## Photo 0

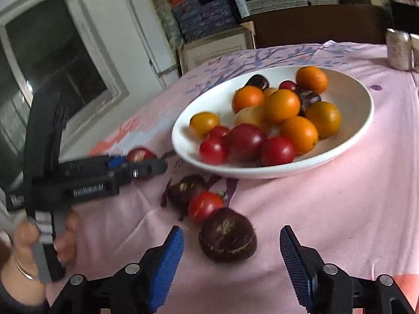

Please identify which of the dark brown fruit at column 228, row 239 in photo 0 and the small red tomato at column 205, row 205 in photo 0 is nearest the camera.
The dark brown fruit

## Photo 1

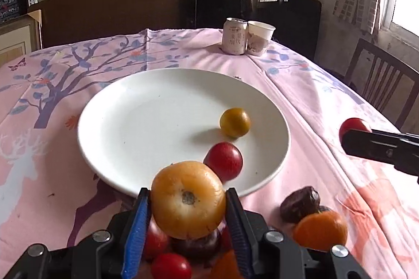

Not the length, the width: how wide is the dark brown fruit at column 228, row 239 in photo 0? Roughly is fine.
40 millimetres

